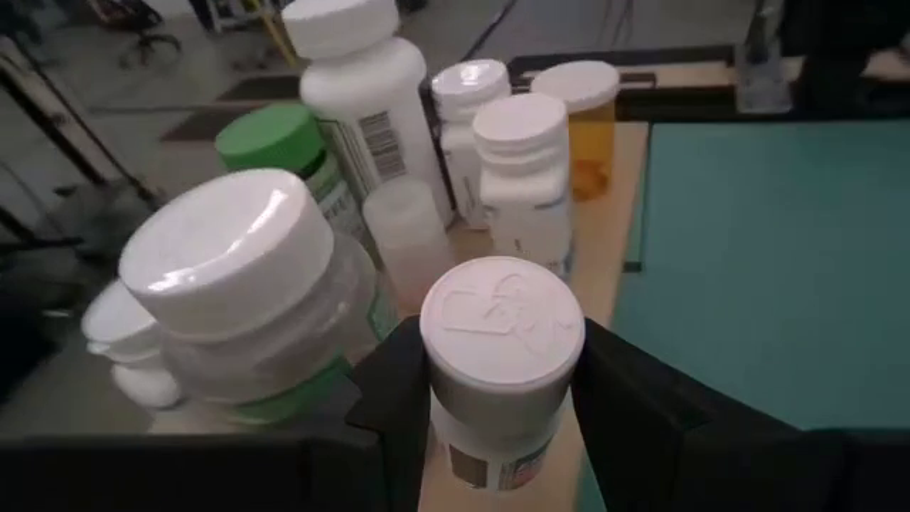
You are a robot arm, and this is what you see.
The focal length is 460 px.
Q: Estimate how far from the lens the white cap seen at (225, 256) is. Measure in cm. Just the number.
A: 10.3
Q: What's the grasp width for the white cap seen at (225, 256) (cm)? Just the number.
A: 4.5
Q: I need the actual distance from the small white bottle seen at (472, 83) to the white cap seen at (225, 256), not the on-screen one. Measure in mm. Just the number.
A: 167
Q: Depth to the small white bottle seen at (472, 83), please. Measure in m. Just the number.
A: 0.232
